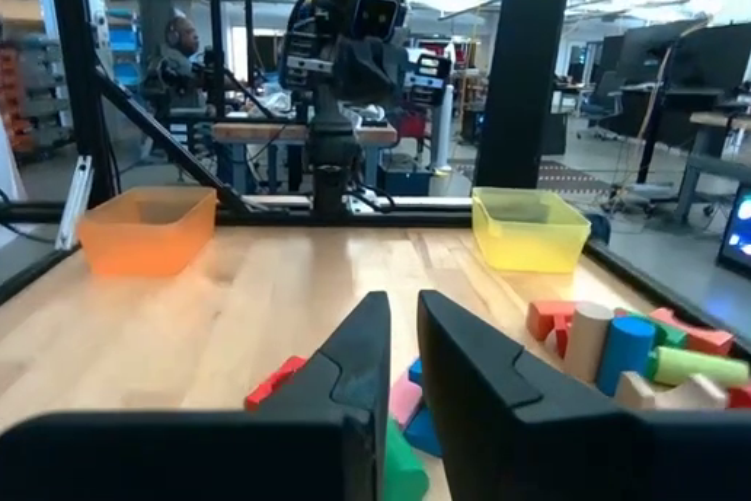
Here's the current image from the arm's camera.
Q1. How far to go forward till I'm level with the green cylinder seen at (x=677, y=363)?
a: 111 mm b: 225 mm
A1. b

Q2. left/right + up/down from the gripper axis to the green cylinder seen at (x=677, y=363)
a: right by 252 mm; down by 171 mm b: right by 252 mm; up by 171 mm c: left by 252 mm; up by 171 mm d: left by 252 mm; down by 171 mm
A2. a

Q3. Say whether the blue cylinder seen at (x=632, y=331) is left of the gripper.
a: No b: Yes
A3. a

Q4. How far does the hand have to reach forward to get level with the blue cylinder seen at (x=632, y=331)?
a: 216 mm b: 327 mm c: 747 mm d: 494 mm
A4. a

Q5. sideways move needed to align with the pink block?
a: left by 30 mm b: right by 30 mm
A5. b

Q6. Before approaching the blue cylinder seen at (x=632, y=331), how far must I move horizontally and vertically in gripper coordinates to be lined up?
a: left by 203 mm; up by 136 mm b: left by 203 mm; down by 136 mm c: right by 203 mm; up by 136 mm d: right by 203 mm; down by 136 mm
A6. d

